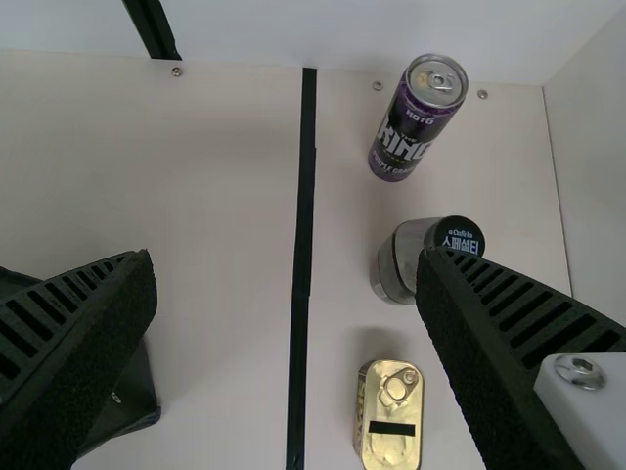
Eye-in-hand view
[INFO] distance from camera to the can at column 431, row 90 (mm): 321
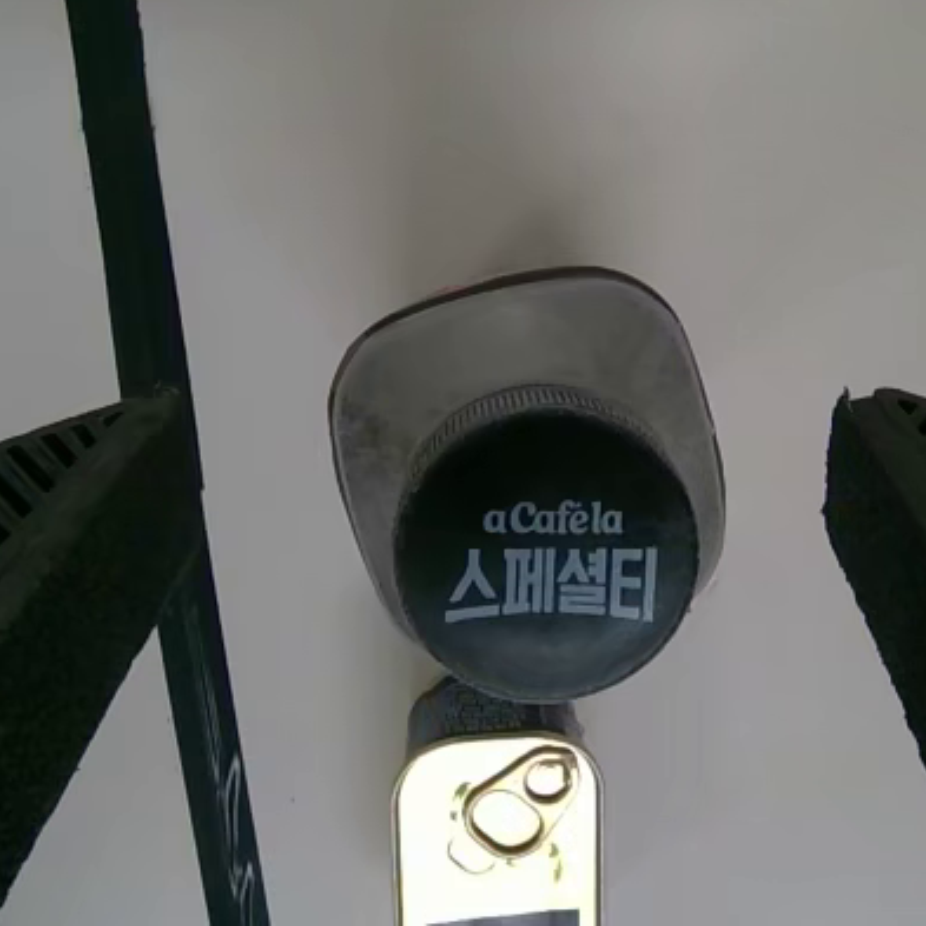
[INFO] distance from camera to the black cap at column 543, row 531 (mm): 116
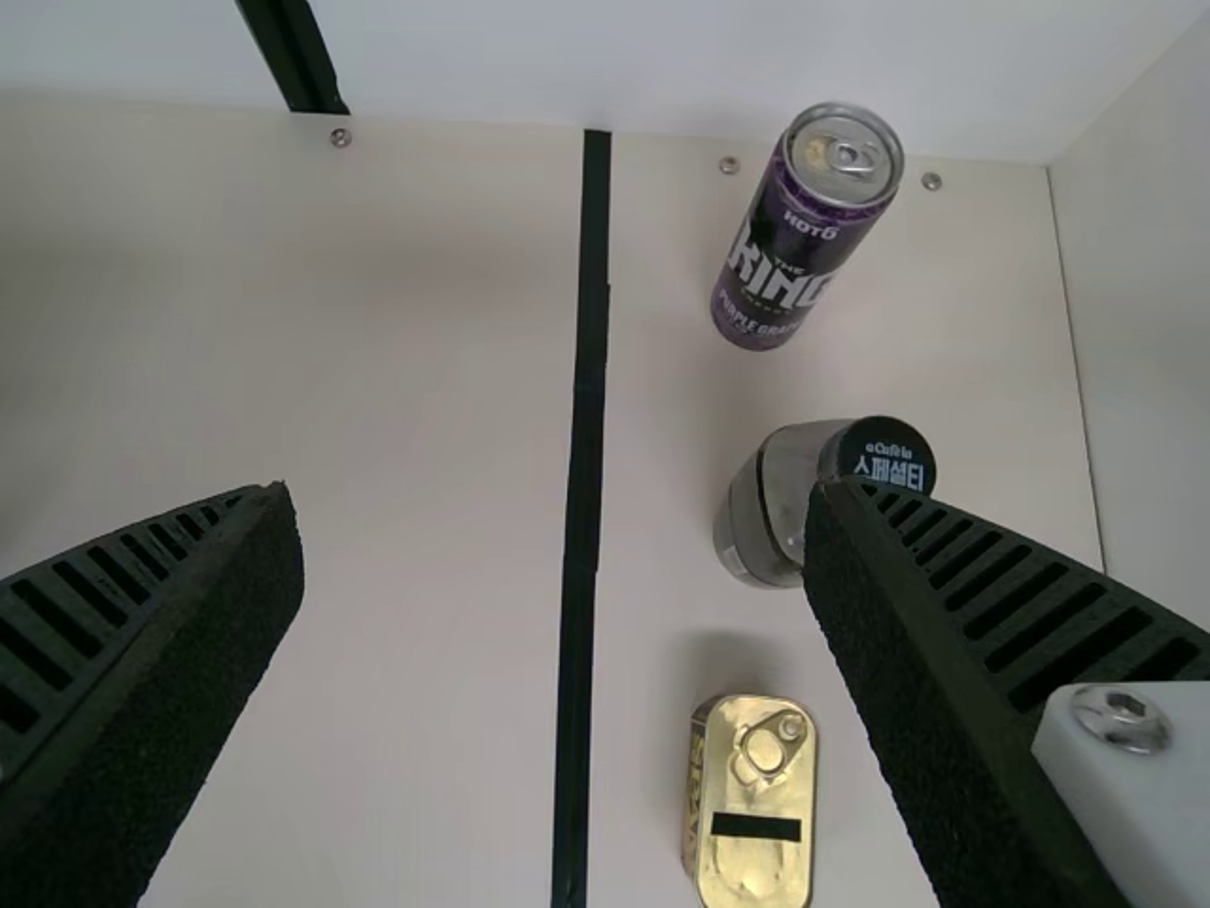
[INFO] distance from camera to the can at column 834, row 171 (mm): 322
